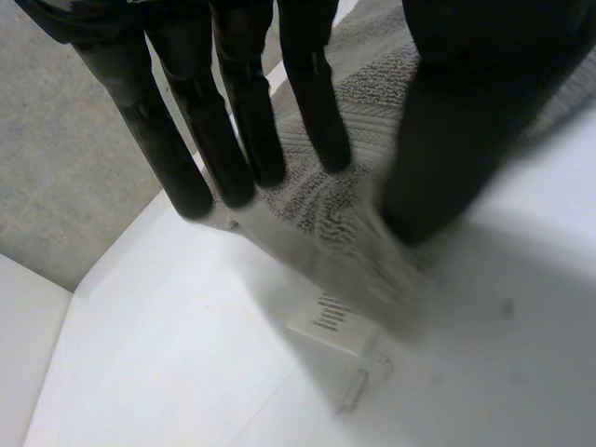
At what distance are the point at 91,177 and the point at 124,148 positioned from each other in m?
0.069

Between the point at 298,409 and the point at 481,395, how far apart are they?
6.6 centimetres

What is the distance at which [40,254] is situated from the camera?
58.4cm

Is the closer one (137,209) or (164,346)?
(164,346)

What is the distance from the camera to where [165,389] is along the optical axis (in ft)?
0.688

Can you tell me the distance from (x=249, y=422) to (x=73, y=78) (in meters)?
0.583

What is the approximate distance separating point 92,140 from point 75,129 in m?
0.026

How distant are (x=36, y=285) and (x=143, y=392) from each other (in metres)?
0.444

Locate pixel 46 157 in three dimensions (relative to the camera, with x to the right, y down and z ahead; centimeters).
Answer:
(-38.5, -10.5, 55.1)

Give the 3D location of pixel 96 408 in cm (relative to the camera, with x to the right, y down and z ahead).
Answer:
(-14.5, 13.0, 25.9)

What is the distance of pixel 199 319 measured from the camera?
23.4cm

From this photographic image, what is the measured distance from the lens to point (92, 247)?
0.612 meters

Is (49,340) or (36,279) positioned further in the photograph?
(36,279)

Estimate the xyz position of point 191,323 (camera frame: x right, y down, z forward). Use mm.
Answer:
(-70, 63, 238)

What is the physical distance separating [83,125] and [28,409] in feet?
1.303

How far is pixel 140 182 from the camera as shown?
614mm

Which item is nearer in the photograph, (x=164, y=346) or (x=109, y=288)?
(x=164, y=346)

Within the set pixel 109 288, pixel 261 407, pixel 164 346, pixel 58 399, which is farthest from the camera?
pixel 109 288

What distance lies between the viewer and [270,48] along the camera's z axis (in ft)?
2.091

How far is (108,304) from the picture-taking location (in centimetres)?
40.3

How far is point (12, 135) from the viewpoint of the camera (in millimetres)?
528

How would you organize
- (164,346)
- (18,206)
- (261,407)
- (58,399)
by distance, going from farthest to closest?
(18,206), (58,399), (164,346), (261,407)

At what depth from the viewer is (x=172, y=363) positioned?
221 millimetres
